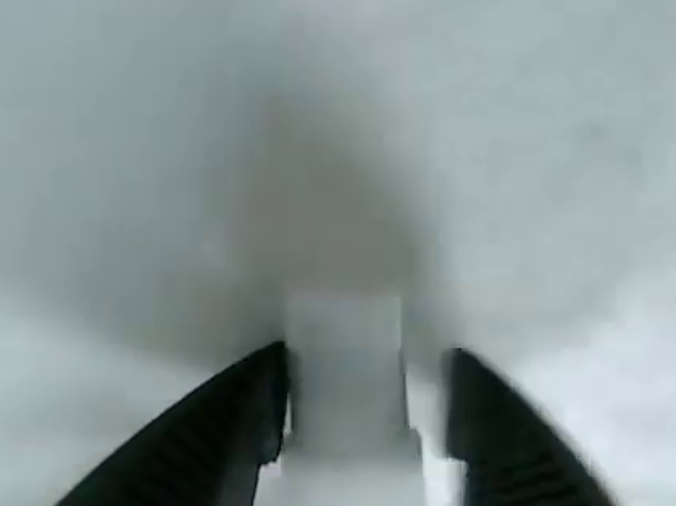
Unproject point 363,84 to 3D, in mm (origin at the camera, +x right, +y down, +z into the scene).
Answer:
(4, -27, 118)

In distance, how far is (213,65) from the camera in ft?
0.38

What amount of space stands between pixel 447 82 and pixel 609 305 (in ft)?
0.16

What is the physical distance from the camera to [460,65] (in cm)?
11.7

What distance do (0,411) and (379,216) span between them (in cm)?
7.6

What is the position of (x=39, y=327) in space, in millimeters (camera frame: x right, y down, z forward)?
(-52, 13, 126)

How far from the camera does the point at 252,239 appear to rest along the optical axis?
0.12 metres

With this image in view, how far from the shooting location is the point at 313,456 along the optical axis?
0.12m

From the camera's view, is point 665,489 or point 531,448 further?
point 665,489

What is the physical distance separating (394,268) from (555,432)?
38mm

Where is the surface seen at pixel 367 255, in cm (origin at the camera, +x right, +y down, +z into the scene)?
(0.5, 0.0, 12.5)

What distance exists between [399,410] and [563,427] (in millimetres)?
33

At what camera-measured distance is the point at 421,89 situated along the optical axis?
0.387 ft

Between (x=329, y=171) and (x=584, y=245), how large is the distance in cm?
4.6

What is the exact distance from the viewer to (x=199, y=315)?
12.7cm

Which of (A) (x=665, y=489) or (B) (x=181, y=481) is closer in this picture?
(B) (x=181, y=481)

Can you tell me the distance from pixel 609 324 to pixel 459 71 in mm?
52

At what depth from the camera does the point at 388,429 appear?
12.5cm

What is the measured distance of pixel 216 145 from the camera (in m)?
0.12

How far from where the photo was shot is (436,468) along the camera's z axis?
140 millimetres
